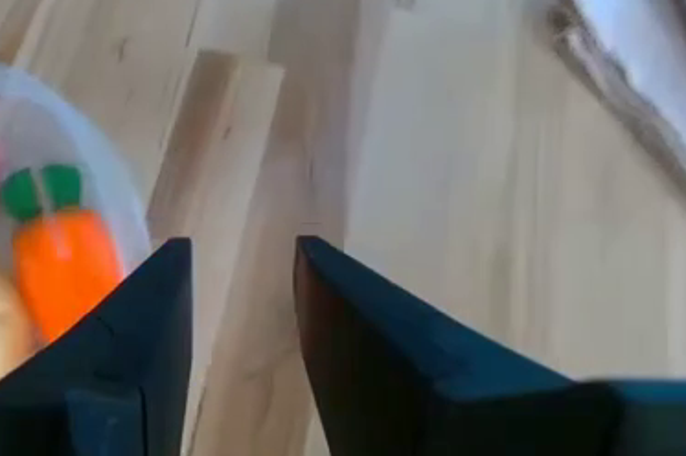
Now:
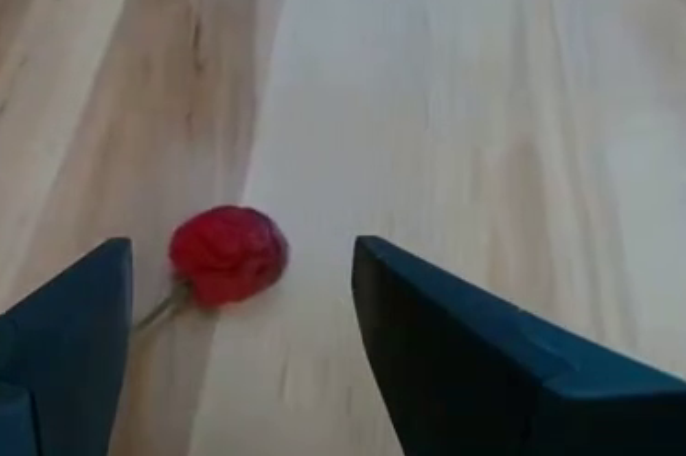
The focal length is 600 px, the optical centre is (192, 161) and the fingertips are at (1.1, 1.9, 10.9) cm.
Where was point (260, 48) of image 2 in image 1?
[349, 181]
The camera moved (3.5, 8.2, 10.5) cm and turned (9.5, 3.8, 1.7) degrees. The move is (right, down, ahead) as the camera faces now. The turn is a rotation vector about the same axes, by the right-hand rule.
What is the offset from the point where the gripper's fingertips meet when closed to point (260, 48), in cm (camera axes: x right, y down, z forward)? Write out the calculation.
Same point in image 1: (349, 181)
Lens distortion: small
Without the rotation = (349, 181) rotated by (-9.5, -3.8, -1.7) degrees = (312, 277)
Disparity in y = 277 - 48 = 229 px
Pixels from centre = 277 - 161 = 116 px
Depth = (focal length * move down - pixels from centre * move ahead) / disparity = (600 * 8.2 - 116 * 10.5) / 229 = (4920 - 1218) / 229 = 3702 / 229 = 16.2 cm
Right of the camera = (x - centre x) * depth / focal length = (260 - 192) * 16.2 / 600 = 1.8 cm
Down from the camera = (y - centre y) * depth / focal length = (48 - 161) * 16.2 / 600 = -3.1 cm
Offset = (right, down, depth) - fingertips = (1.8, -3.1, 16.2) - (1.1, 1.9, 10.9) = (0.7, -5.0, 5.3) cm
Between the fingers? no
